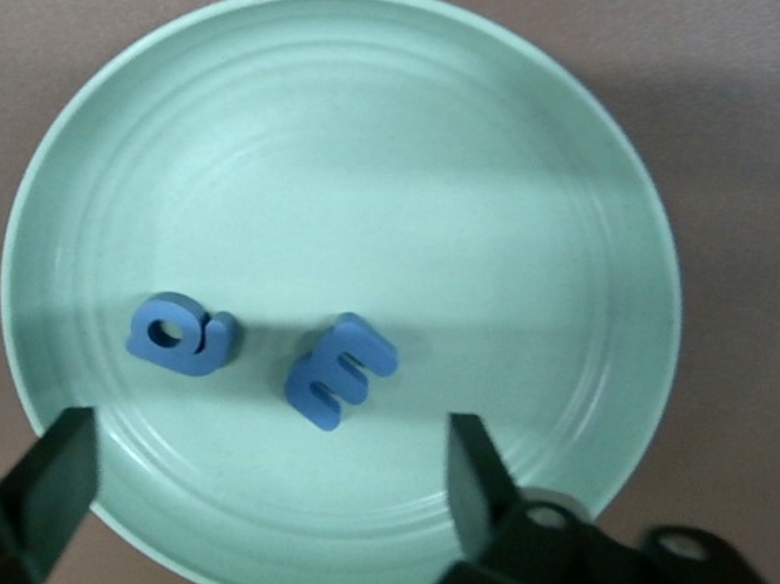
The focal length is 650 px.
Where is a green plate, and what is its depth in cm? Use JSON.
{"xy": [299, 156], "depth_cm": 20.0}
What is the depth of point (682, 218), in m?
0.200
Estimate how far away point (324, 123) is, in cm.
19.7
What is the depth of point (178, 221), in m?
0.208
